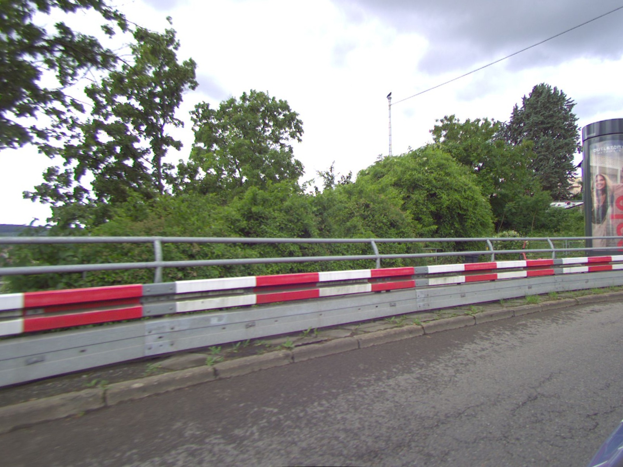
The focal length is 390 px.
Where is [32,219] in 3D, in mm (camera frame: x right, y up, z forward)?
(-3449, 168, 4910)

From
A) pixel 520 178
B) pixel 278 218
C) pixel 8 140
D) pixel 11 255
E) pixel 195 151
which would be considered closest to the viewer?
pixel 11 255

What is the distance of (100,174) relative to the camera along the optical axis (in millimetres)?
13701

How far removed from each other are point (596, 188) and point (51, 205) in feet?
55.7

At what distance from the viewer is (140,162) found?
12505 millimetres

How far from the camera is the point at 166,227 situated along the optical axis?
6.90m

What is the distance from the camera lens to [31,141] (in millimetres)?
6290

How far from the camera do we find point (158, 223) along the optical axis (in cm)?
685

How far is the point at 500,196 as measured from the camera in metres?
38.4

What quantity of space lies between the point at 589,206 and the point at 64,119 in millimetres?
14846

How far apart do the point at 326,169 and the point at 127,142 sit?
8.12m

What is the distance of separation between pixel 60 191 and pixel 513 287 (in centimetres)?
1276

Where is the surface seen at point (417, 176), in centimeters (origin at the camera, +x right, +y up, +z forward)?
(416, 215, 1488)

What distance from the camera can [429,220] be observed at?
14891 millimetres

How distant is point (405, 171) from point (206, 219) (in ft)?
31.8

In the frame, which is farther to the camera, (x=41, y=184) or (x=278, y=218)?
(x=41, y=184)

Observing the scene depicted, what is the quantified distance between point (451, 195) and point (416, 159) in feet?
6.85

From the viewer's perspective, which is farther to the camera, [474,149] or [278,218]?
[474,149]

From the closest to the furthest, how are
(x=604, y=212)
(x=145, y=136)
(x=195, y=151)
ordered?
1. (x=604, y=212)
2. (x=145, y=136)
3. (x=195, y=151)

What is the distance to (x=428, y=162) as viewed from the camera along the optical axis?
50.8ft

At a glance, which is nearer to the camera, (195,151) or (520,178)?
(195,151)

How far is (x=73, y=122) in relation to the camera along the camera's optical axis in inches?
275

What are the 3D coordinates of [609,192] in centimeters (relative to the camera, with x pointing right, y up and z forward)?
(954, 126, 1202)
